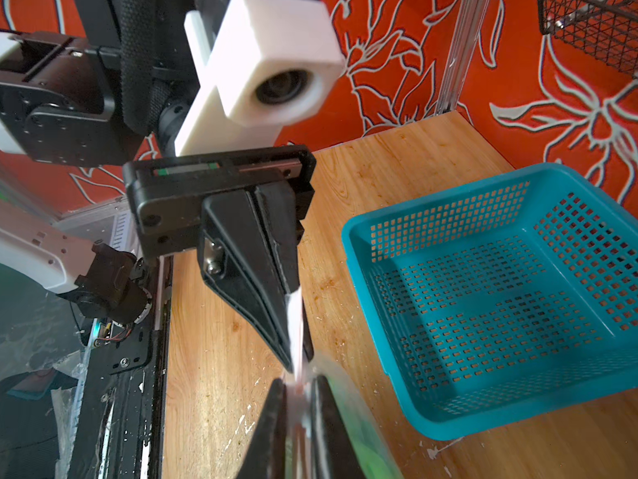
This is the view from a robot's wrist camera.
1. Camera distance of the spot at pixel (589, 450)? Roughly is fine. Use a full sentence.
Along the camera's viewing axis, the spot at pixel (589, 450) is 346 millimeters out.
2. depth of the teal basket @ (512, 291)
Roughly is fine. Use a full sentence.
Relative to the camera, the teal basket @ (512, 291) sits at a depth of 448 millimeters.
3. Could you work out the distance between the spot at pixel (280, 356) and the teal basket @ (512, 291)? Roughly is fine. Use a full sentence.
The straight-line distance between the spot at pixel (280, 356) and the teal basket @ (512, 291) is 449 millimeters.
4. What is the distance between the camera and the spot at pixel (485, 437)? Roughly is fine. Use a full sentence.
The z-distance from the camera to the spot at pixel (485, 437) is 358 millimeters.
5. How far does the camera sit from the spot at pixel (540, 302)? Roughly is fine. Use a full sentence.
The spot at pixel (540, 302) is at a depth of 435 millimeters.
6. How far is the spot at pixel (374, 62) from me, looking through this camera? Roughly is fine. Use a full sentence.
The camera sees the spot at pixel (374, 62) at a depth of 611 millimeters.
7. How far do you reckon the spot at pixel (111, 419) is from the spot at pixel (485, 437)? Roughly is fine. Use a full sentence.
The estimated distance from the spot at pixel (485, 437) to the spot at pixel (111, 419) is 516 millimeters.
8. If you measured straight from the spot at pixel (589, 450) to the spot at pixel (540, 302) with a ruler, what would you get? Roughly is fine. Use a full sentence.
The 3D distance between the spot at pixel (589, 450) and the spot at pixel (540, 302) comes to 166 millimeters.
